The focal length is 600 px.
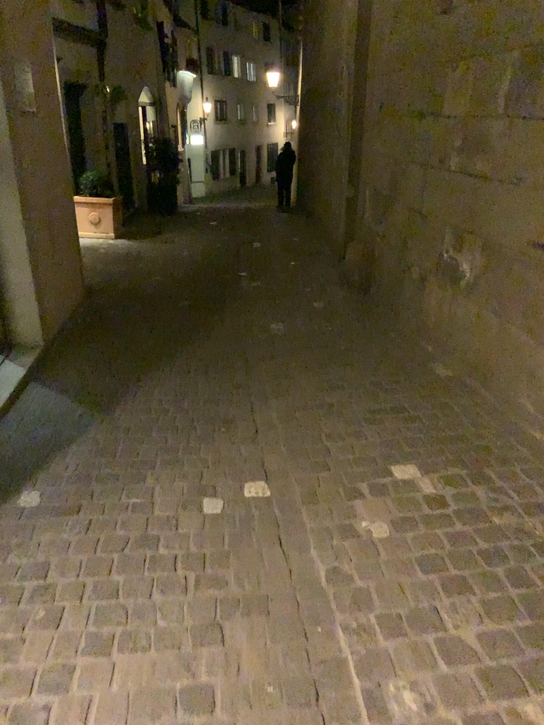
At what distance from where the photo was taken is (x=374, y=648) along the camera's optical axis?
1.69 metres

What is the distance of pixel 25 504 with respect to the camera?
229 cm

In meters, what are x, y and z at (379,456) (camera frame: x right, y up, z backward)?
(0.48, -0.45, -2.67)

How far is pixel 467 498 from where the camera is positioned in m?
2.33

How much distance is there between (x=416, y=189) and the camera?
13.3ft

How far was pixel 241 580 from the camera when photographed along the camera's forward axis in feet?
6.38

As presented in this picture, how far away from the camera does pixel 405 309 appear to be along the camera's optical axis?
4352 mm

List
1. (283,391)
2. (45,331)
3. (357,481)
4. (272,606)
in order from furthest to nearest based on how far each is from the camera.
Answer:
1. (45,331)
2. (283,391)
3. (357,481)
4. (272,606)

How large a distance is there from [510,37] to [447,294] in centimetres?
138

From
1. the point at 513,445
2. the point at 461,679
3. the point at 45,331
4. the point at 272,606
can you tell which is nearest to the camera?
the point at 461,679

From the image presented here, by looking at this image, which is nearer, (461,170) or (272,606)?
(272,606)

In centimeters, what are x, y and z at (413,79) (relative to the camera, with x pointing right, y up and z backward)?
(96, 186, -407)

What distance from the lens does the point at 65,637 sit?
1.70 meters

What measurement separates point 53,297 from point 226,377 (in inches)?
57.4

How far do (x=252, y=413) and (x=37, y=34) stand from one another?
2986 mm

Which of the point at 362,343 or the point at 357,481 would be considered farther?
the point at 362,343

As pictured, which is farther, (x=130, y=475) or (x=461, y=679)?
(x=130, y=475)

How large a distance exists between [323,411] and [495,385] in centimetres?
90

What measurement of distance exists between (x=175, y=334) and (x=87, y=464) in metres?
1.77

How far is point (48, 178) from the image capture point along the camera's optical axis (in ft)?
13.5

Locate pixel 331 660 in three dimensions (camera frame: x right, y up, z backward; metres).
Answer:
(0.17, -0.84, -1.66)

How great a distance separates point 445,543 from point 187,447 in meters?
1.21

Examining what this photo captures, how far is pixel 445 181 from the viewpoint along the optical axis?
3611 millimetres
